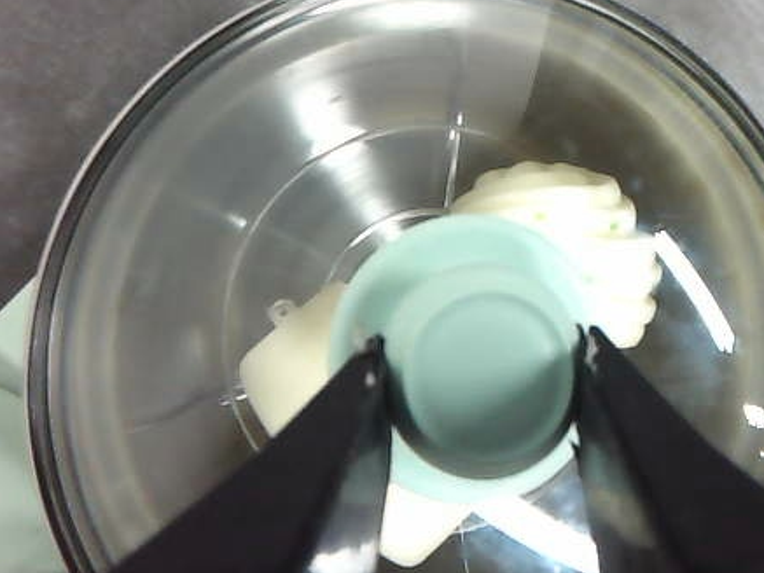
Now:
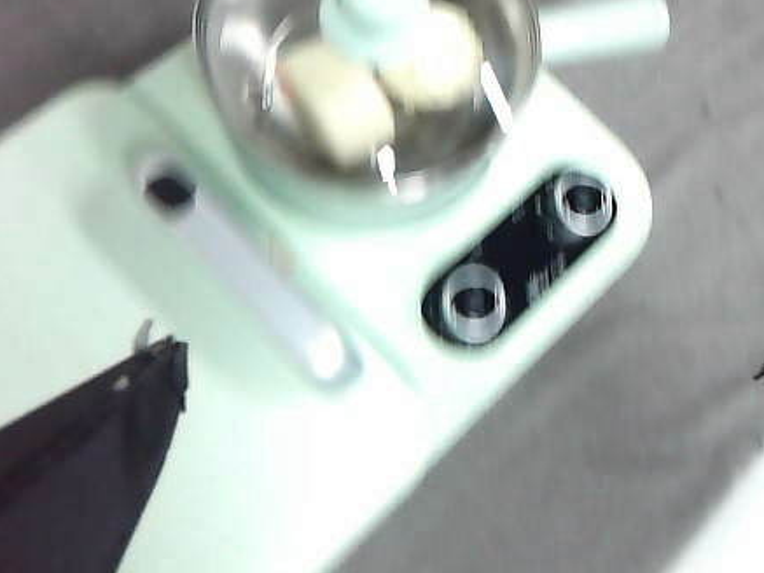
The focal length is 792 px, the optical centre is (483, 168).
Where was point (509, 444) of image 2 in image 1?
out of view
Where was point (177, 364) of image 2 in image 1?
on the gripper
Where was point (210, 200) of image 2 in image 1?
out of view
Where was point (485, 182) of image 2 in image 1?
hidden
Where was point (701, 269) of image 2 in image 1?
out of view
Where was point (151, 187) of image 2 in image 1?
out of view
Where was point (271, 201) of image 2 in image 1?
hidden
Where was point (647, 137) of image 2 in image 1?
out of view
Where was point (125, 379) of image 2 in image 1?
on the gripper
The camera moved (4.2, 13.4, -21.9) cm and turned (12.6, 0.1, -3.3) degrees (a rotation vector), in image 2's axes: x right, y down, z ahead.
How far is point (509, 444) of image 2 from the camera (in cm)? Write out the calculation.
Same point in image 1: out of view, so can't triangulate
Depth ≈ 45.7 cm
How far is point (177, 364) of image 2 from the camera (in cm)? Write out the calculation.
Same point in image 1: it moves with the camera, so can't triangulate
Depth ≈ 12.1 cm
